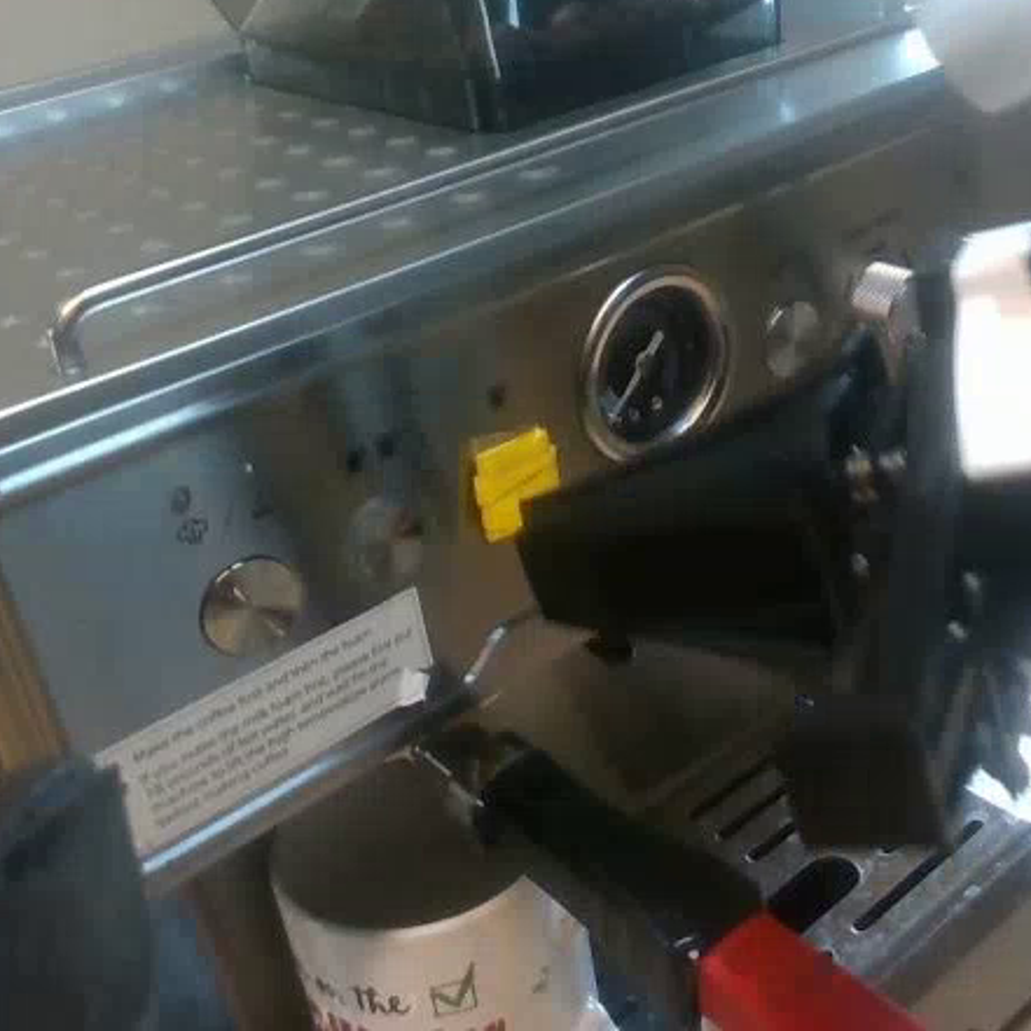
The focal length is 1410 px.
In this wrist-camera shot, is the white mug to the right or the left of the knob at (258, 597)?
right
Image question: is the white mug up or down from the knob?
down
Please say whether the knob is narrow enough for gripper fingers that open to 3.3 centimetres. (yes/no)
Yes.
